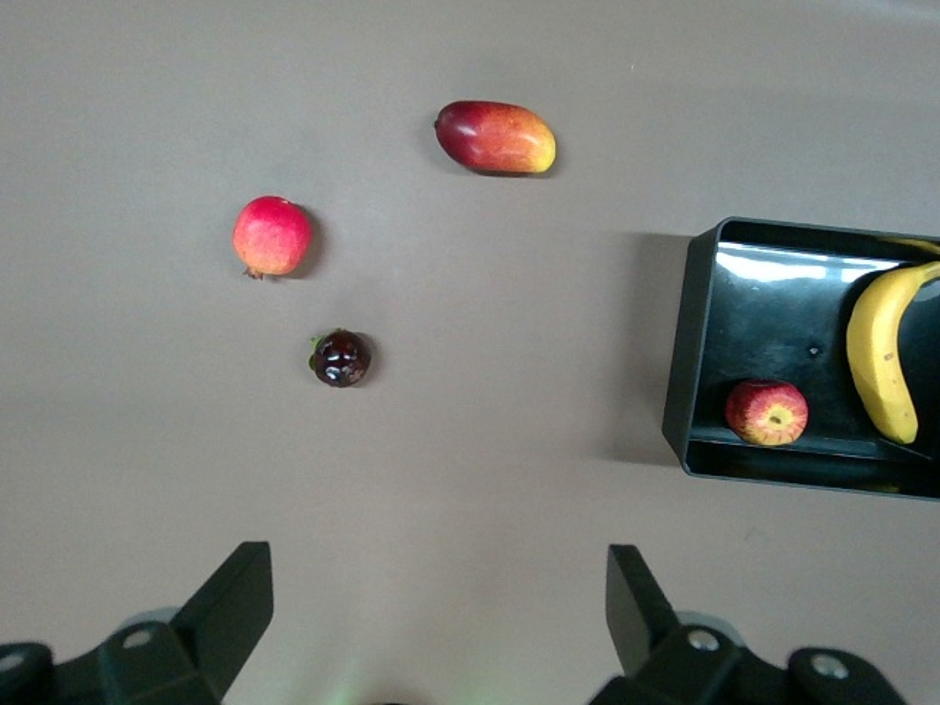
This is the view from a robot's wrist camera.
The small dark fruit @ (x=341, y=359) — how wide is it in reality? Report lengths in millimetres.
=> Best guess: 62 mm.
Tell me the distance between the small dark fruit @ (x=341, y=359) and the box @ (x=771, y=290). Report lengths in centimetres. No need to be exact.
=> Estimated: 46 cm.
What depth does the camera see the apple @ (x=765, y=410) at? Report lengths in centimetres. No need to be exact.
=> About 54 cm from the camera.
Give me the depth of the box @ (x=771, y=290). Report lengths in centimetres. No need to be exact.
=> Roughly 61 cm from the viewpoint.
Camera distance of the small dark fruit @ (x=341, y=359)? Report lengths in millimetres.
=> The small dark fruit @ (x=341, y=359) sits about 590 mm away.
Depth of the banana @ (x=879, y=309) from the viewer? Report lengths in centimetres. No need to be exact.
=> 57 cm.
